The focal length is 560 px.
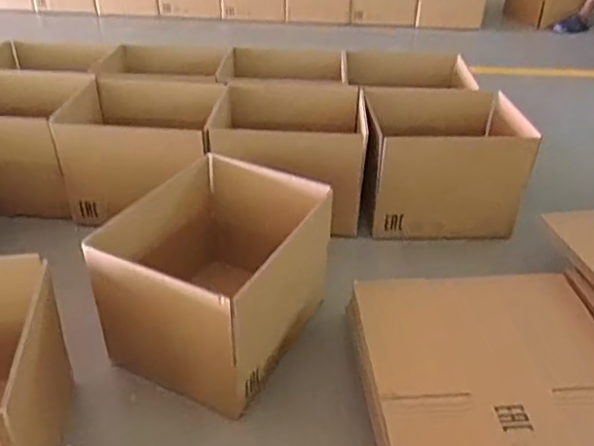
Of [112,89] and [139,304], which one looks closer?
[139,304]

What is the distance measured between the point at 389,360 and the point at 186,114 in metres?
0.921

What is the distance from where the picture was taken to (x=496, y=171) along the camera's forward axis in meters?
1.436

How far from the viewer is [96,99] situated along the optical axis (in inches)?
61.34

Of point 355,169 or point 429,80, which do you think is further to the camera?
point 429,80

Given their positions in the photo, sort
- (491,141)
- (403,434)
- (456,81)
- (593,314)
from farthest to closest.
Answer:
(456,81) → (491,141) → (593,314) → (403,434)

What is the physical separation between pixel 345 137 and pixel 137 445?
0.831 metres

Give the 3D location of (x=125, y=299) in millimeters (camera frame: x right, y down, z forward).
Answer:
(-315, 140, 1027)

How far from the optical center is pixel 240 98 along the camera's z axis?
5.234 feet

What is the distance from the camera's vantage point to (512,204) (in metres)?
1.436

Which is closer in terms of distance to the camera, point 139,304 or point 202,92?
point 139,304

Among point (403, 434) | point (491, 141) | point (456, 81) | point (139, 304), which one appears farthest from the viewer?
point (456, 81)

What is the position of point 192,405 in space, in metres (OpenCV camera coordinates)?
(-0.202, 0.352, 1.079)

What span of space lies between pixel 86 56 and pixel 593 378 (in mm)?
1787

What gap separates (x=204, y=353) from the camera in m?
0.993

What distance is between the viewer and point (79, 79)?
63.77 inches

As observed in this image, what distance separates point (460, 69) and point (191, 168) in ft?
3.231

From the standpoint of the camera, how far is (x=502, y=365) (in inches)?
39.89

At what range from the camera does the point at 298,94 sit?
1.569 m

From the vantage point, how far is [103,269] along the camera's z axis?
3.234ft

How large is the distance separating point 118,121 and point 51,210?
0.321 meters

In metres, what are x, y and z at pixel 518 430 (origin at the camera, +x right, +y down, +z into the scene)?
(0.358, 0.336, 0.904)

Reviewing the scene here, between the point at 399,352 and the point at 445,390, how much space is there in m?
0.102
